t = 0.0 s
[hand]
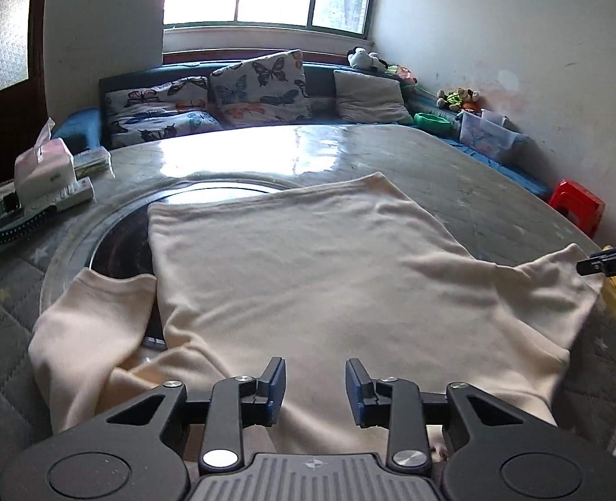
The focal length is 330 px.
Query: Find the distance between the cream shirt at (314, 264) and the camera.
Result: around 273 mm
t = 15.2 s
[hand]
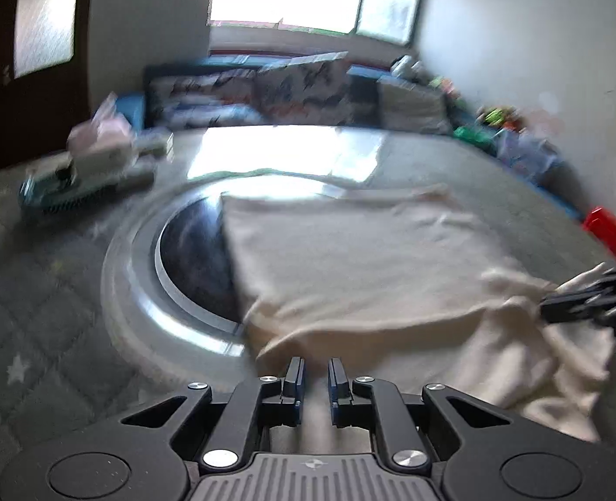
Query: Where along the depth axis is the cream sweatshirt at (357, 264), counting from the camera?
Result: around 278 mm
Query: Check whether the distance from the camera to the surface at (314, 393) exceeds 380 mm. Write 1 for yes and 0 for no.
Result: 0
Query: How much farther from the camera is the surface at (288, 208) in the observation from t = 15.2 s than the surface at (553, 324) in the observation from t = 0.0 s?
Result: 106 mm
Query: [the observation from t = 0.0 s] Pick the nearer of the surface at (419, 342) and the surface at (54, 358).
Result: the surface at (54, 358)
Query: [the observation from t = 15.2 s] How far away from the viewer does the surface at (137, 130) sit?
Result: around 1174 mm
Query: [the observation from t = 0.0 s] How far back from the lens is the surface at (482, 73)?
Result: around 1975 mm
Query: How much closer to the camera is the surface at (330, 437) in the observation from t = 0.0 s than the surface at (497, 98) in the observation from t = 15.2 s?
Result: 1980 mm
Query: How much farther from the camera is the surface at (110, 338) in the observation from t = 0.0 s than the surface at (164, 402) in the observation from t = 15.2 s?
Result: 99 mm
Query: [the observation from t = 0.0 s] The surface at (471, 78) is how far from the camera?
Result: around 2081 mm
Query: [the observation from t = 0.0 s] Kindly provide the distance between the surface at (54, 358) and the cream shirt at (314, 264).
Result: around 211 mm
